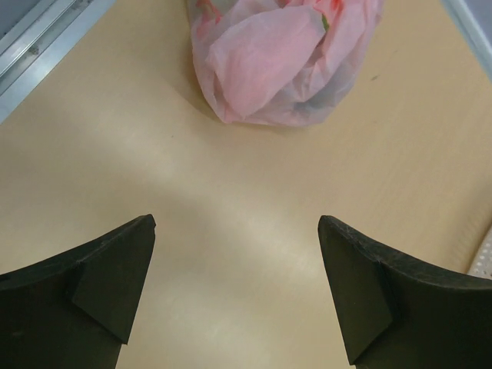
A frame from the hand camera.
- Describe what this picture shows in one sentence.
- Two dark gripper fingers reach over a light tan surface with a crumpled, see-through pinkish plastic bag lying on it and metallic-looking strips in the upper corners.
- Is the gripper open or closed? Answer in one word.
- Open
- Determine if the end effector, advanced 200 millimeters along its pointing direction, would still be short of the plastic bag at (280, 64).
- no
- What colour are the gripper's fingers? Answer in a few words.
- Black or very dark
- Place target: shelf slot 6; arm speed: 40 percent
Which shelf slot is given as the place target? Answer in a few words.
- Shelf slot 6
